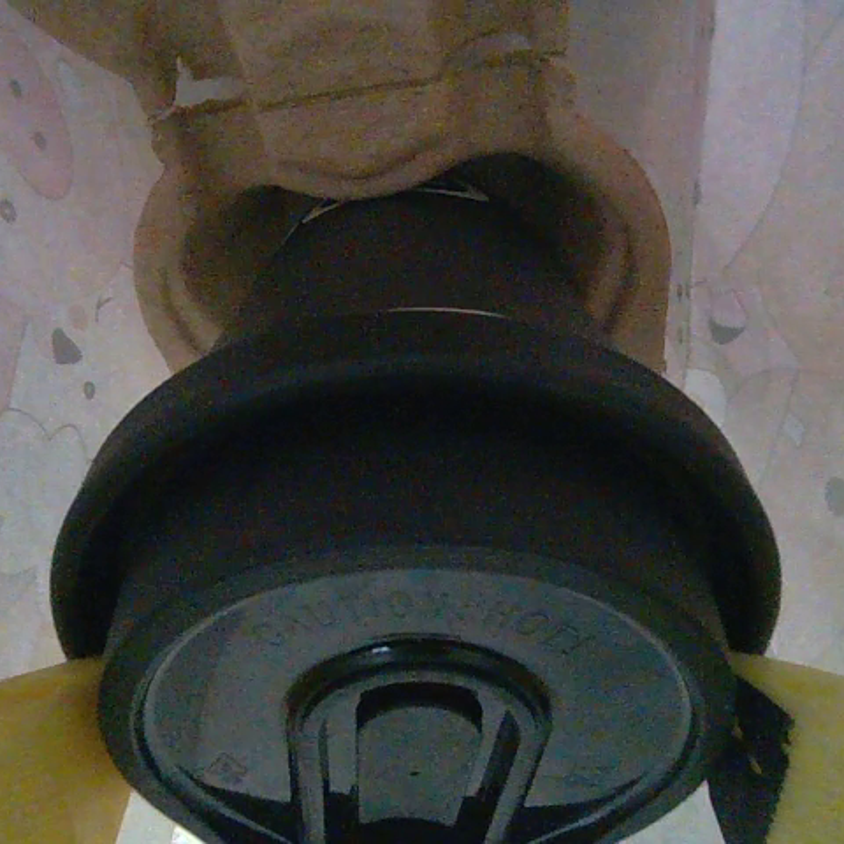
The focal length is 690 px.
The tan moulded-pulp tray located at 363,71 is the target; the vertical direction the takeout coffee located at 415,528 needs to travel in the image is up.
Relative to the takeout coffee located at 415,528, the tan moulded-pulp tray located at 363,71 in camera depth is farther.
